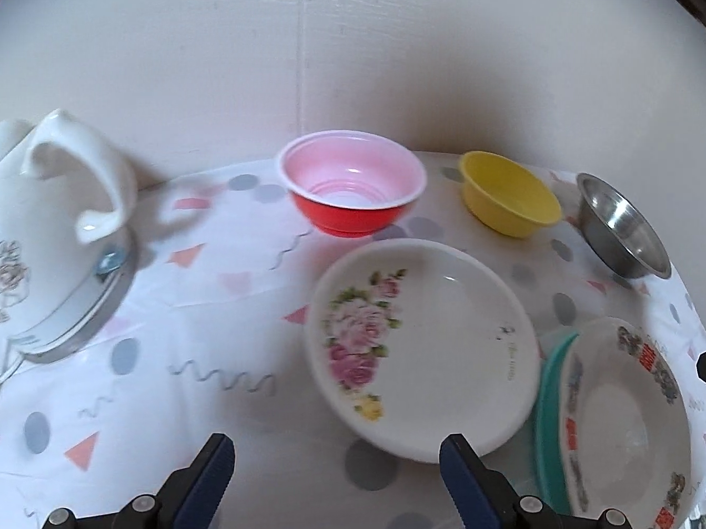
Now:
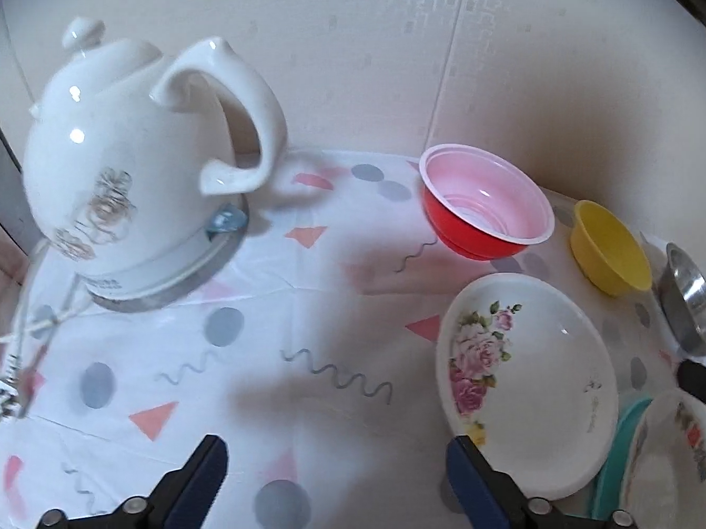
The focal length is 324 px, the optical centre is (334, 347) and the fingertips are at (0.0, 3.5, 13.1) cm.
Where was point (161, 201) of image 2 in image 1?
[49, 258]
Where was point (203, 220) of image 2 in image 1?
[90, 265]
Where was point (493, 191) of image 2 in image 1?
[362, 166]
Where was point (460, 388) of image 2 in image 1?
[345, 365]
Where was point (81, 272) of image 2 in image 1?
[8, 334]
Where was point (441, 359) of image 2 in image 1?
[313, 341]
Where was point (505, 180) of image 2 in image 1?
[370, 152]
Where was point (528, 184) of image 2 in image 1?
[396, 149]
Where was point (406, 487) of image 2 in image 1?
[308, 472]
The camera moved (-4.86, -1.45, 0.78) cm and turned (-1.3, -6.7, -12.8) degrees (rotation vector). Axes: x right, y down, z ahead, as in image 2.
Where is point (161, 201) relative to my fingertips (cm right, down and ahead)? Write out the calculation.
Match in image 1: (49, 258)
Lens distortion: too large to triangulate
Depth by eye ~ 14.3 cm
Right of the camera ~ -9.3 cm
Down from the camera ~ -7.8 cm
From the fingertips = (right, down, depth) - fingertips = (-9.3, -7.8, 14.3) - (0.0, 3.5, 13.1) = (-9.3, -11.3, 1.2) cm
If I closed now, would that point be between the fingertips? no
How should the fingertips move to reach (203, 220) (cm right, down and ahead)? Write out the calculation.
Match in image 1: (90, 265)
Lens distortion: too large to triangulate
Depth by eye ~ 17.8 cm
Right of the camera ~ -8.1 cm
Down from the camera ~ -7.9 cm
From the fingertips = (right, down, depth) - fingertips = (-8.1, -7.9, 17.8) - (0.0, 3.5, 13.1) = (-8.1, -11.4, 4.7) cm
If I closed now, would that point be between the fingertips? no
